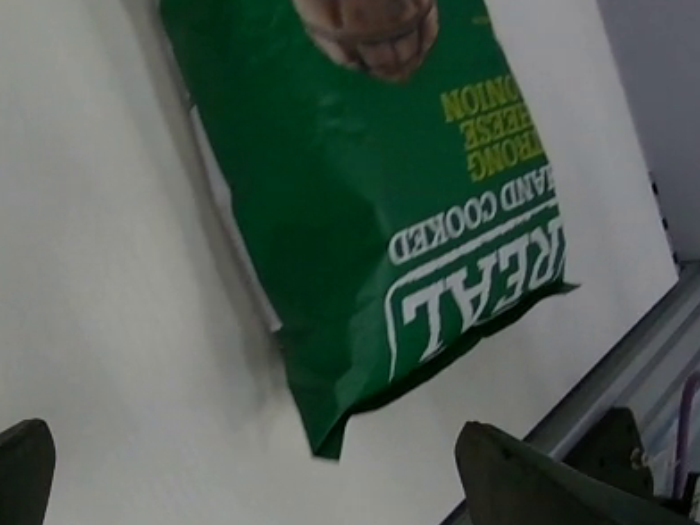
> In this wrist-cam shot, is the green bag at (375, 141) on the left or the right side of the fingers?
right
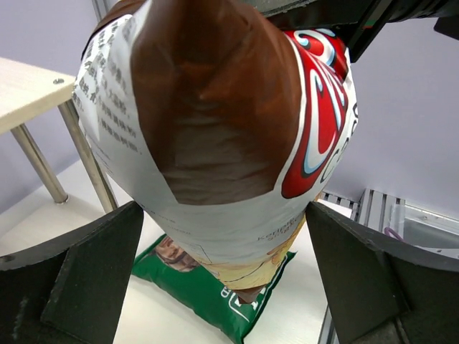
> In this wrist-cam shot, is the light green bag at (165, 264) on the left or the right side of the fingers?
left
